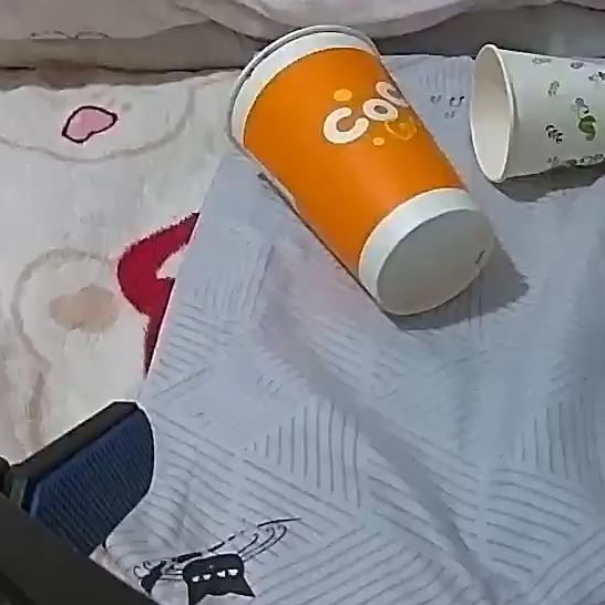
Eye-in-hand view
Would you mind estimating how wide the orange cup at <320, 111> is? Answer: roughly 6.8 centimetres
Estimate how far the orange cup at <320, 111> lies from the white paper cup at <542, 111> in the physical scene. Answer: roughly 11.1 centimetres
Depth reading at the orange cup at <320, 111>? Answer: roughly 36.8 centimetres
